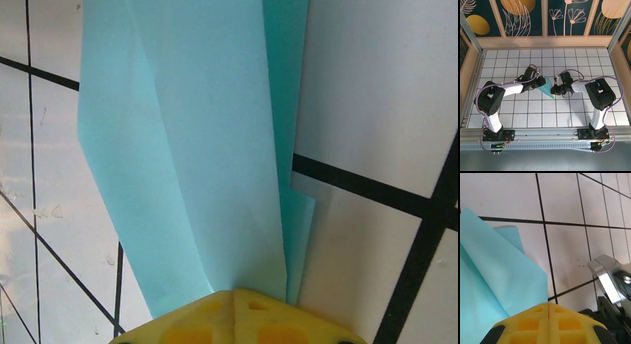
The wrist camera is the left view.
Q: I'd like the distance from the camera to the spot at (202, 326). In centimeters, please. Tell me briefly.
A: Close to 6.9 cm.
Q: Compute the depth of the paper at (186, 149) in camera coordinates. In centimeters, please. Tell me briefly.
A: It's about 9.2 cm away.
Q: Calculate the distance from the spot at (137, 263) to the paper at (186, 149). In centimeters, please. Tell me briefly.
A: ~5.2 cm
Q: Estimate the camera's range to the spot at (439, 328). In centimeters, please. Tell me briefly.
A: About 6.0 cm from the camera.
Q: Checking: how far is the spot at (137, 263) from my camera right now in centimeters? Tell me briefly.
A: I'd say 11.9 cm.
Q: distance the spot at (43, 119) and the spot at (17, 50)
In centimeters, please. Tell me briefly.
A: I get 4.9 cm.
